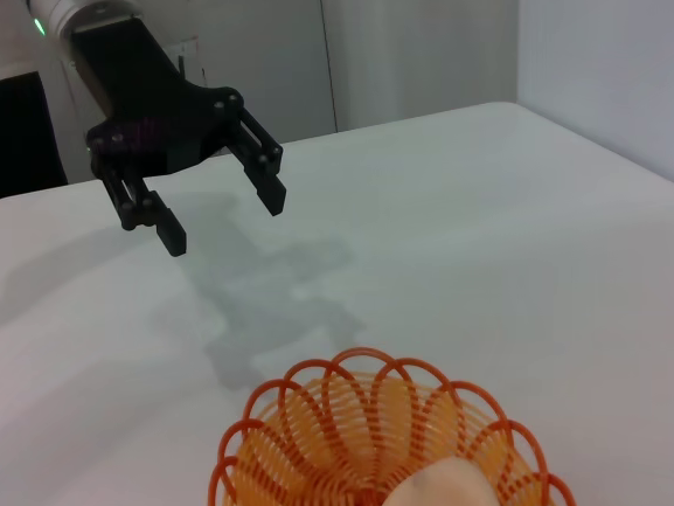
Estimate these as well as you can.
How do the surface at (x=185, y=116) and the surface at (x=29, y=257) compare, which is closer to the camera?
Comparing the surface at (x=185, y=116) with the surface at (x=29, y=257), the nearer to the camera is the surface at (x=185, y=116).

how far between the surface at (x=269, y=368) and the surface at (x=185, y=116)
Use cm. Round it.
The surface at (x=269, y=368) and the surface at (x=185, y=116) sit about 17cm from each other.

The surface at (x=577, y=482) or the surface at (x=269, y=368), farther from camera?
From the camera's viewpoint, the farther of the surface at (x=577, y=482) and the surface at (x=269, y=368) is the surface at (x=269, y=368).

From where the camera stands, is the surface at (x=499, y=126) or the surface at (x=102, y=49) closer?
Measured from the camera, the closer of the surface at (x=499, y=126) and the surface at (x=102, y=49) is the surface at (x=102, y=49).

how far away is the surface at (x=444, y=360) from the camera in this shot
Use cm. Round it.
The surface at (x=444, y=360) appears at a camera distance of 44cm.

How far would I have to move to get from the surface at (x=577, y=482) to the surface at (x=499, y=126) in a straight line? Use cm. Round it.
From the surface at (x=577, y=482) to the surface at (x=499, y=126) it is 51cm.

